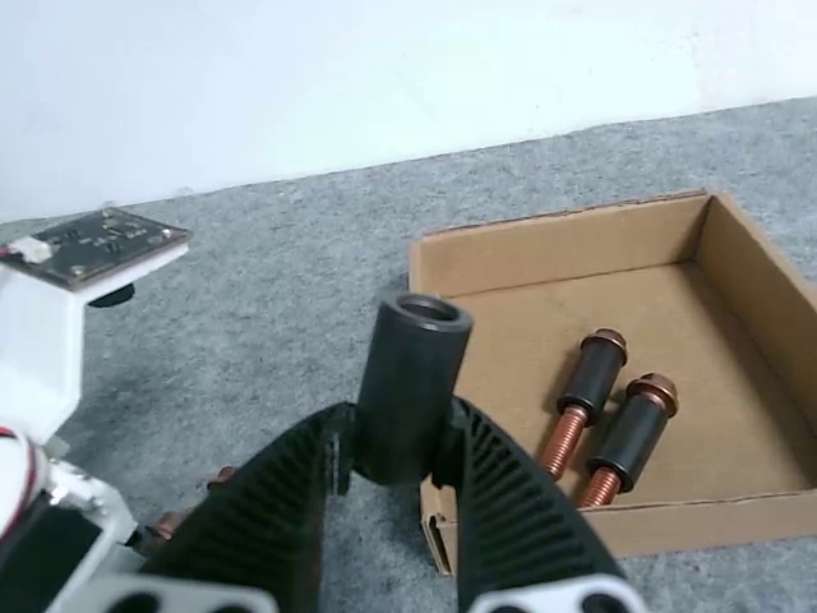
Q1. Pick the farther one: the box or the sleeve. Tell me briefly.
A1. The box is more distant.

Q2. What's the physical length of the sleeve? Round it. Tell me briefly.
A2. It's about 0.04 m long.

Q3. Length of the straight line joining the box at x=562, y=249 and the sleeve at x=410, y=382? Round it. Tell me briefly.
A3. Around 0.21 m.

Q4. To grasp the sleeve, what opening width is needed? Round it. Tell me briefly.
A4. Looks like 0.02 m.

